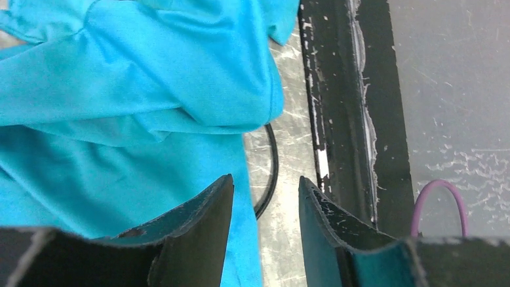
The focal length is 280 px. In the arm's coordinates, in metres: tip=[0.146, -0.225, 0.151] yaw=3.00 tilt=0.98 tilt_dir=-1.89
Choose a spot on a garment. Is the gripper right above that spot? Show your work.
Garment: pixel (139, 82)
Spot straight below the gripper: (235, 176)
Offset right in the image ~ -0.083 m
Offset up in the image ~ 0.075 m
Image right, in the arm's axes = (cos(yaw), sin(yaw)) = (cos(3.00), sin(3.00)) = (-0.990, 0.141)
Image up, in the arm's axes = (-sin(yaw), cos(yaw)) = (-0.141, -0.990)
Move = offset right * image right + offset up * image up = -0.083 * (-0.990, 0.141) + 0.075 * (-0.141, -0.990) = (0.072, -0.086) m
New position = tip + move = (0.146, -0.225) + (0.072, -0.086) = (0.218, -0.311) m
Distance to move = sqrt(0.072**2 + (-0.086)**2) = 0.112 m
Lined up (within 0.02 m)? 0.112 >= 0.02, so no
